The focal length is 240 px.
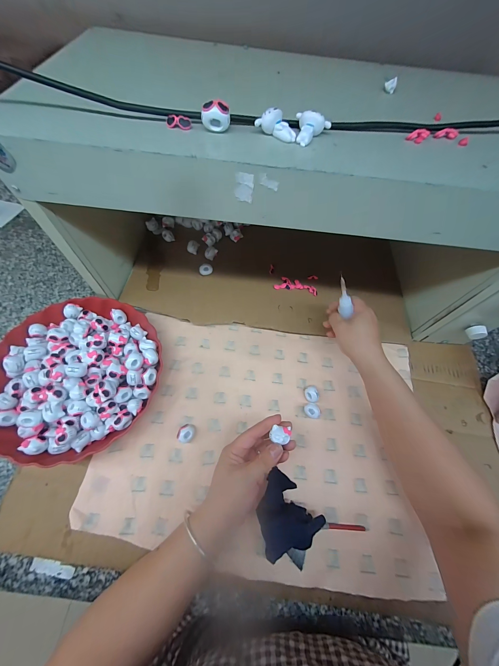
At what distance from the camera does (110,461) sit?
341mm

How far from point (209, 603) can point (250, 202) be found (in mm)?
457

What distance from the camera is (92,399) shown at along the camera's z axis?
1.071 feet

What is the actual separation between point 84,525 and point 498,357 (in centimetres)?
72.7

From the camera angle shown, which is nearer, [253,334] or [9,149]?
[9,149]

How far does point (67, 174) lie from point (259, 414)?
1.207ft

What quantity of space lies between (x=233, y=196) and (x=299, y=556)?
0.427 metres

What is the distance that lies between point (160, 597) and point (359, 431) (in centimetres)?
31.7

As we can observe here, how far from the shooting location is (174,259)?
19.35 inches

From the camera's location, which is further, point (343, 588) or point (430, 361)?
point (430, 361)

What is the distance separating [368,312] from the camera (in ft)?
1.138

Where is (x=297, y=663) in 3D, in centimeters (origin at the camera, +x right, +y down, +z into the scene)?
(4.2, 28.8, 20.9)

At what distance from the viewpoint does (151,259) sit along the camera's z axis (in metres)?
0.487

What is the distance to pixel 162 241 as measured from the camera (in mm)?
508

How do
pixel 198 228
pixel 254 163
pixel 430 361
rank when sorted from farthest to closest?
pixel 198 228 > pixel 430 361 > pixel 254 163

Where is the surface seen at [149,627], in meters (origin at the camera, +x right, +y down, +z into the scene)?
(-0.099, 0.290, 0.237)

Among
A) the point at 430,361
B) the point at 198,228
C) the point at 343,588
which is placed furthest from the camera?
the point at 198,228

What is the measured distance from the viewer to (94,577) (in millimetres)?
290

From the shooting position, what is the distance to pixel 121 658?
224 mm

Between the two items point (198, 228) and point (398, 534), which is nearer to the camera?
point (398, 534)

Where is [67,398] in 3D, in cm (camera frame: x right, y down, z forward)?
(-24.4, 8.8, 32.2)

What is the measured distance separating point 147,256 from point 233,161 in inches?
13.48

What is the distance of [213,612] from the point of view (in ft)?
0.933
